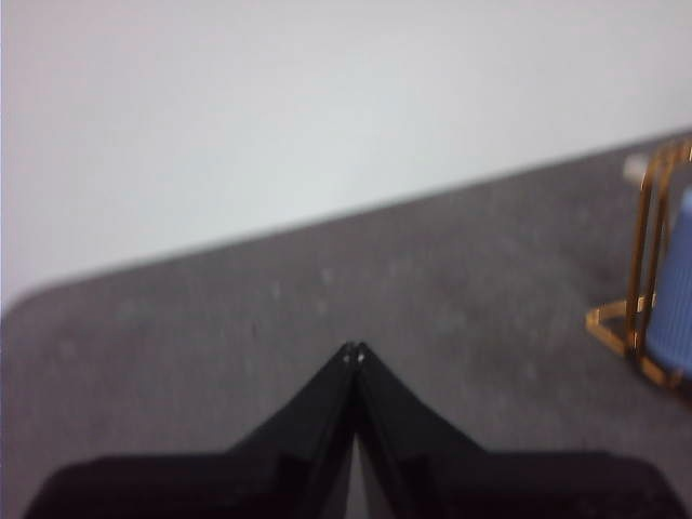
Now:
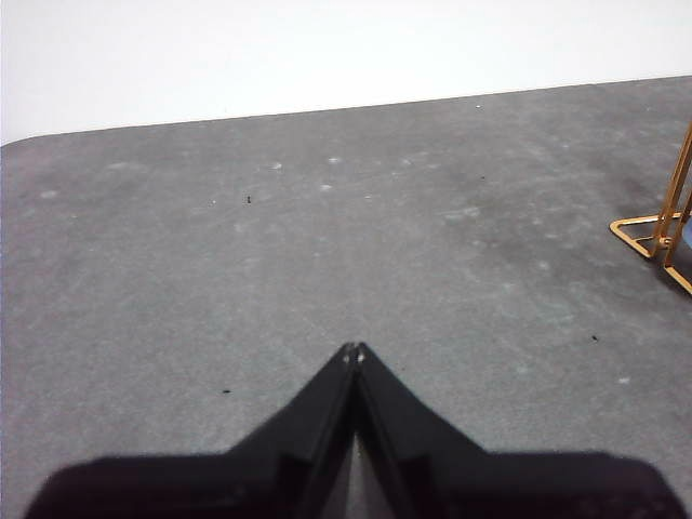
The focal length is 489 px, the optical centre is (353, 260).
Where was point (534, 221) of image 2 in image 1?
[516, 322]
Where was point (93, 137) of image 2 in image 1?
[103, 280]
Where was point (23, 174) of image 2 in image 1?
[42, 329]
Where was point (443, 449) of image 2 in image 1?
on the gripper
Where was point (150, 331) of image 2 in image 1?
hidden
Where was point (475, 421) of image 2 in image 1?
out of view
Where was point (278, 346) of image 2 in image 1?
hidden
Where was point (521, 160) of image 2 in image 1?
[497, 256]
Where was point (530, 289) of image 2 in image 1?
[519, 398]
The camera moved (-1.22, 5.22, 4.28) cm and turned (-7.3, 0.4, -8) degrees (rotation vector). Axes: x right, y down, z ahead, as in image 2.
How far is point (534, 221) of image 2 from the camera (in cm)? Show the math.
In image 1: (516, 322)
Lens distortion: small
Without the rotation = (516, 322) rotated by (7.3, -0.4, 8) degrees = (505, 281)
Parallax in y = 281 − 221 = 60 px
Pixels from centre = 281 − 260 = 21 px
Depth = (focal length × move down − pixels from centre × move ahead) ÷ parallax = (489 × 5.22 − 21 × 4.28) ÷ 60 = (2552.58 − 89.88) ÷ 60 = 2462.7 ÷ 60 = 41.0 cm
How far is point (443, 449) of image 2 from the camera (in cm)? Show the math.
In image 1: it moves with the camera, so can't triangulate
Estimated depth ≈ 7.8 cm
